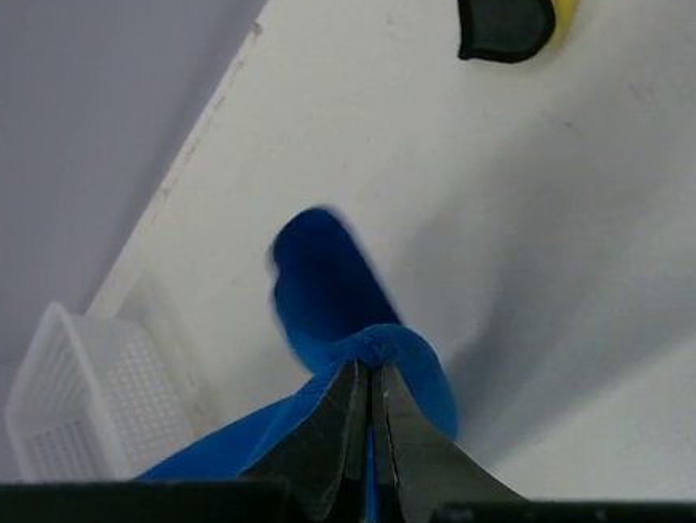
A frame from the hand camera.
The point at [295, 151] — depth?
[1] 495.9 cm
[2] 55.3 cm
[3] 238.8 cm
[4] 115.0 cm
[2]
Let me check the distance from the point at [177, 32] to the point at [222, 76].
[1] 6.5 cm
[2] 13.3 cm
[1]
I want to know how far the point at [594, 485] is from the camera.
[1] 38.7 cm
[2] 21.3 cm
[3] 70.3 cm
[4] 11.7 cm
[1]
More than 10 cm between the camera and the point at [667, 437]?
[1] No
[2] Yes
[2]
